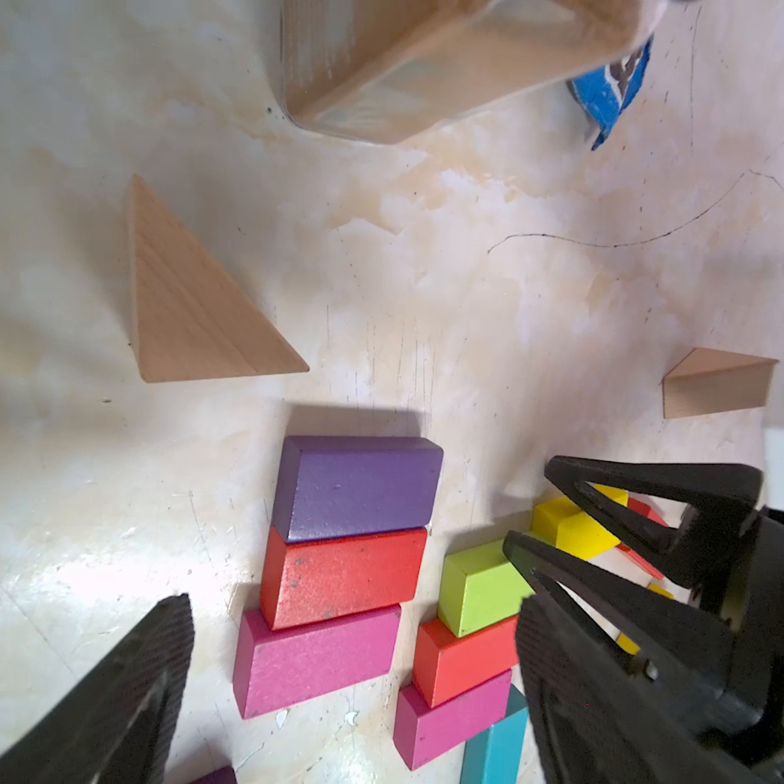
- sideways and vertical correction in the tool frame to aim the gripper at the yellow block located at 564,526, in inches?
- right 4.4 inches / down 3.0 inches
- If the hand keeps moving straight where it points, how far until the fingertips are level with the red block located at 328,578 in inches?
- 1.8 inches
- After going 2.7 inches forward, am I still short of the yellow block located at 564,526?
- yes
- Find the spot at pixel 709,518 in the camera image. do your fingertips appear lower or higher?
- lower
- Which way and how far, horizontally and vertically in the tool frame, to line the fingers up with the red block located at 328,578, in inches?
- left 0.3 inches / down 1.6 inches
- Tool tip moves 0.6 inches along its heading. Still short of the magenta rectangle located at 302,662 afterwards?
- yes
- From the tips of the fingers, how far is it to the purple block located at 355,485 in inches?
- 2.3 inches
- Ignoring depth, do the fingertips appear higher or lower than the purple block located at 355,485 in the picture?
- lower
